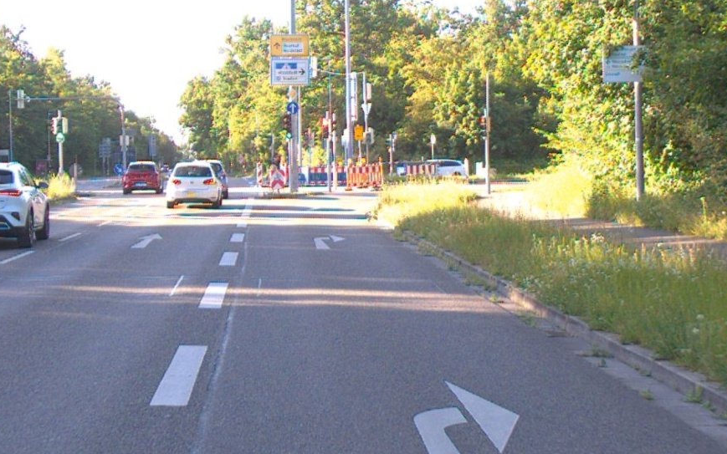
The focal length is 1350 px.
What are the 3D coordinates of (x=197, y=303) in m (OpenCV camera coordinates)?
(-1.86, 0.82, 15.14)

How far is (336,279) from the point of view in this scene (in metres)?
18.5

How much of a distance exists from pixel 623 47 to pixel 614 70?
0.51 meters

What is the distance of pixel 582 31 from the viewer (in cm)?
3254

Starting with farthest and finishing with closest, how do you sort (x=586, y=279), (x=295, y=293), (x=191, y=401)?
(x=295, y=293)
(x=586, y=279)
(x=191, y=401)

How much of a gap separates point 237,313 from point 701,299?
4943 millimetres

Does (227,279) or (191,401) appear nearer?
(191,401)

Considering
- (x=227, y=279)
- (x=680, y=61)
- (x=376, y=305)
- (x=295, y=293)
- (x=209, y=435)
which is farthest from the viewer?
(x=680, y=61)

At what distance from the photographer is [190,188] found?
4453 cm

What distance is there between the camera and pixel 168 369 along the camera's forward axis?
10515 mm

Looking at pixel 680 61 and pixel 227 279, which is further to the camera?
pixel 680 61

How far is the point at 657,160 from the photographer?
3356cm

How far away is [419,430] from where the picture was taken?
815cm

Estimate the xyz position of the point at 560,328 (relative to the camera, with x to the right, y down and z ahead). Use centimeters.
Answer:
(195, 95, 1345)

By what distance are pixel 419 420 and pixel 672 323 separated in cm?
300

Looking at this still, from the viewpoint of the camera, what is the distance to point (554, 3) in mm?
32947

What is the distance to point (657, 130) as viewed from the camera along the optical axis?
30183 millimetres

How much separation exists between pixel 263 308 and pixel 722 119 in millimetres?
13188

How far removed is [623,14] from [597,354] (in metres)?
18.9

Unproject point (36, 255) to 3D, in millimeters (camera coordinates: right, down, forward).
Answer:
(-5555, 454, 22893)

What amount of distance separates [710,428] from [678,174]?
81.9 ft

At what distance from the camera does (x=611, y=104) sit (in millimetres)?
30851

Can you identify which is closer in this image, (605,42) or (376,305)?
(376,305)
